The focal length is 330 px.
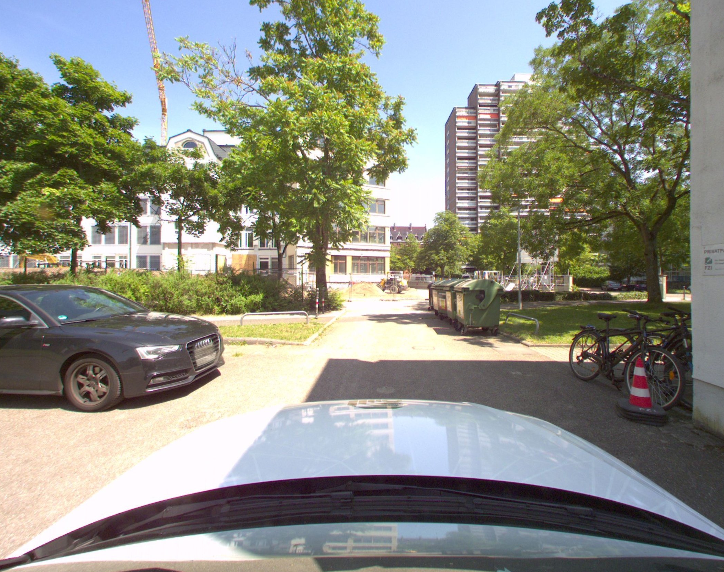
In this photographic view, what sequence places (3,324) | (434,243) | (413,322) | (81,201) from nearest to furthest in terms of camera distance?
(3,324)
(413,322)
(81,201)
(434,243)

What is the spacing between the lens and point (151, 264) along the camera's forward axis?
47.7m

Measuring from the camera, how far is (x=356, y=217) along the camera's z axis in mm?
12473

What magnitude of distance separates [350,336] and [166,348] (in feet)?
15.5

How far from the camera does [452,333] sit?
895cm

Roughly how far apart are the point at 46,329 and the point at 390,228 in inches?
1759

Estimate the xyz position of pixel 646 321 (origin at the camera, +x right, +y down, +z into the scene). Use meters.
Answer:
(3.43, 0.41, 3.94)

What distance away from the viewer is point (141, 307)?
17.8 feet

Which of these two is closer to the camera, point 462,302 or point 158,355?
point 158,355

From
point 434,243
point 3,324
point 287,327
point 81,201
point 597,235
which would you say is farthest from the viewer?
point 434,243

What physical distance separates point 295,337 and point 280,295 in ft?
22.4

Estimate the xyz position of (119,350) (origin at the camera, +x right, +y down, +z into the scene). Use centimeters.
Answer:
(-271, 71, 383)

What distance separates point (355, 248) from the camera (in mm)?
44522

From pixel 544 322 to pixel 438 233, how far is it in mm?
50728

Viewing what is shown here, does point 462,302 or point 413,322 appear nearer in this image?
point 462,302

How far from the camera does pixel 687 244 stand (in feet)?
10.6

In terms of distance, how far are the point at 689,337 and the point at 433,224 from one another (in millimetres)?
55206

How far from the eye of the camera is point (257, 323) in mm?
10885

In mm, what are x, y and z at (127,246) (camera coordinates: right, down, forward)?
(-33002, -5562, 47702)

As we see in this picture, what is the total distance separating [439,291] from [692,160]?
8.91 metres

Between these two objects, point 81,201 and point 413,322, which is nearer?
point 413,322

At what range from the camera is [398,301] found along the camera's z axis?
2442cm

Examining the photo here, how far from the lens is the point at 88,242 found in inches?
498
